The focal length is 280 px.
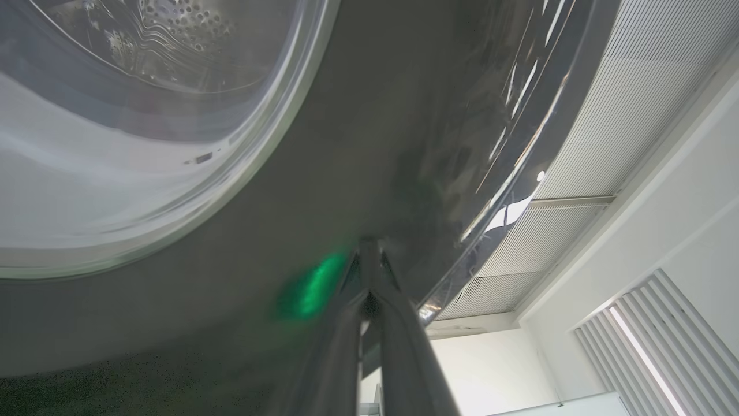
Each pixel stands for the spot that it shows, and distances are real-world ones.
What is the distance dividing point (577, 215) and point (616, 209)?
0.261m

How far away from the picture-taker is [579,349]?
2098 mm

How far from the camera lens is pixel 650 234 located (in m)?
1.744

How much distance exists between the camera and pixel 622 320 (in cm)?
190.6

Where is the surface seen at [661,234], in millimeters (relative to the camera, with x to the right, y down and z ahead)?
(1840, 78, 1699)

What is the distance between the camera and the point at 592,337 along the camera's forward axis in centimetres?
203.5

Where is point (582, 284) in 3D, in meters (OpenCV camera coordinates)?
(1.631, 0.478, 2.118)

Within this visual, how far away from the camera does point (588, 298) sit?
2077mm

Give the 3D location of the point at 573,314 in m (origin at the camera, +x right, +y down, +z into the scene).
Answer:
(1.594, 0.722, 2.170)

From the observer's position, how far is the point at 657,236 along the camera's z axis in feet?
5.630

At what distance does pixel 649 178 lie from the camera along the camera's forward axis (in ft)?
5.577

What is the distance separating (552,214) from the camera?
1935 millimetres

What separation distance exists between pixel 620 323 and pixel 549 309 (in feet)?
1.687

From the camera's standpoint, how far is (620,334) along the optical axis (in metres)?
1.877

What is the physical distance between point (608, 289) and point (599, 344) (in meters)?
0.417
